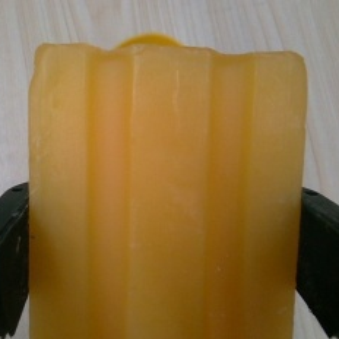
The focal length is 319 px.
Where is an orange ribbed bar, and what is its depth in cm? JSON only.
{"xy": [165, 181], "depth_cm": 7.3}
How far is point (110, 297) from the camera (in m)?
0.074
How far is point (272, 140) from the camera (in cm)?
7.4
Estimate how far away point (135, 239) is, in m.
0.073
